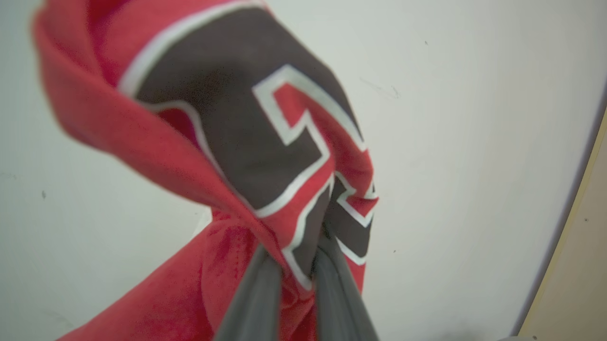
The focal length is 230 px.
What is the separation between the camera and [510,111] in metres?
0.42

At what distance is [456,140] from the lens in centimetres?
39.2

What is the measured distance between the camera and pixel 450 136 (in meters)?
0.39

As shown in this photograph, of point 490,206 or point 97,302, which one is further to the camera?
point 490,206

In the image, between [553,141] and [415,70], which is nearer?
[415,70]

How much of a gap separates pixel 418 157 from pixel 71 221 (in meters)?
0.48

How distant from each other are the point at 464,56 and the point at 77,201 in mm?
561

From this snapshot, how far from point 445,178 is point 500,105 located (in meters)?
0.17

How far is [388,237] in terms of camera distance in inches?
16.04

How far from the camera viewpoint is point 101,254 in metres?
0.27

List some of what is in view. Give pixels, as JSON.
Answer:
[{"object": "red clothing", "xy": [227, 156]}]

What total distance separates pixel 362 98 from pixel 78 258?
1.343 ft

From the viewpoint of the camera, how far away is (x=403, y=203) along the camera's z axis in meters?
0.40

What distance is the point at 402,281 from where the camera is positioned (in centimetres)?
45.2

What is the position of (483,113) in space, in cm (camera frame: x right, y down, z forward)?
(32.1, -13.1, 39.5)

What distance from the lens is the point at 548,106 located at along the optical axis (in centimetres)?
47.7

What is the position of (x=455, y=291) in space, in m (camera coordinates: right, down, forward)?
(0.349, 0.237, 0.511)

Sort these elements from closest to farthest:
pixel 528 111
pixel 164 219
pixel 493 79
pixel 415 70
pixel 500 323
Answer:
pixel 164 219
pixel 415 70
pixel 493 79
pixel 528 111
pixel 500 323
